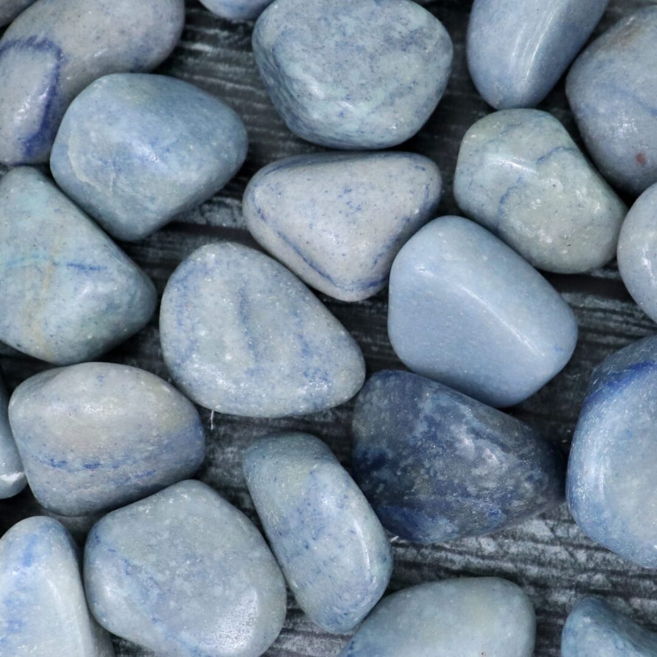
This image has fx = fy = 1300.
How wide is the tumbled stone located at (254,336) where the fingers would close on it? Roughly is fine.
Approximately 18 mm.
